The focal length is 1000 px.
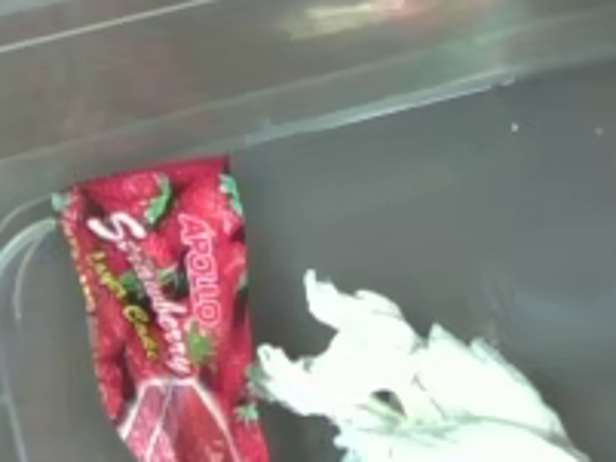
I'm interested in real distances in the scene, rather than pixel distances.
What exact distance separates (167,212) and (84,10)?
8.8 cm

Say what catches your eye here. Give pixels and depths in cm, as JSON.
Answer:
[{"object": "white tissue", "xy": [436, 426], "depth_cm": 27.4}, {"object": "red-and-white wrapper", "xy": [194, 383], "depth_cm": 28.5}]

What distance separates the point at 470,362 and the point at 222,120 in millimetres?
102

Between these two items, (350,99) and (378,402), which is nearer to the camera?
(378,402)

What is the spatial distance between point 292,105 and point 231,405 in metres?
0.094

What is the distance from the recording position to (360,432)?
0.279 m

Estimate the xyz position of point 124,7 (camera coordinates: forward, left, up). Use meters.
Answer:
(0.231, 0.044, 0.053)

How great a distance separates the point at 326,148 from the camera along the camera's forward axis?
1.079 ft

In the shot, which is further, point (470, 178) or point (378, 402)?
point (470, 178)

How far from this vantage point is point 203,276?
29.9 centimetres

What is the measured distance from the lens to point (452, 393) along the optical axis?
279 mm

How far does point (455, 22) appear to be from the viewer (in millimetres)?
295

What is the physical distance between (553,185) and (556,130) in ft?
0.067

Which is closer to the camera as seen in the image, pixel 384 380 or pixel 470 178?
pixel 384 380

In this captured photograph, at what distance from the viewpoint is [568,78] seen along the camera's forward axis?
351 mm

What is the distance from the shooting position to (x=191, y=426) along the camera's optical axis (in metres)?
0.279

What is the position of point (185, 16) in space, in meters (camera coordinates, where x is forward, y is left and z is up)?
(0.239, 0.030, 0.053)

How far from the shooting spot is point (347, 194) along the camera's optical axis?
1.067ft
